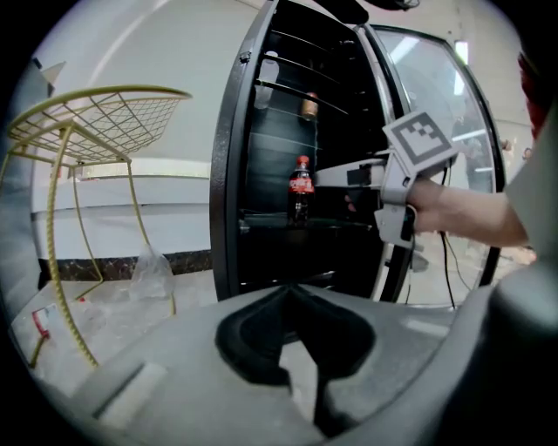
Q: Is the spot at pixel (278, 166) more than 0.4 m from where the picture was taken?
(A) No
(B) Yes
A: B
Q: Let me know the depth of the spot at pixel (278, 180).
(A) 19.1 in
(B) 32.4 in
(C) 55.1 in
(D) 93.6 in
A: A
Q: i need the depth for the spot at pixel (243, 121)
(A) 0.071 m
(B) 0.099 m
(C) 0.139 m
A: C
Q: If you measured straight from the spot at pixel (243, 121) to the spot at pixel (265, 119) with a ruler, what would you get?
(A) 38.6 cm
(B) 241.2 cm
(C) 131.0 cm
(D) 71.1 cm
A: A
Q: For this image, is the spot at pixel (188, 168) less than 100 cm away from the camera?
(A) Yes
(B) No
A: A
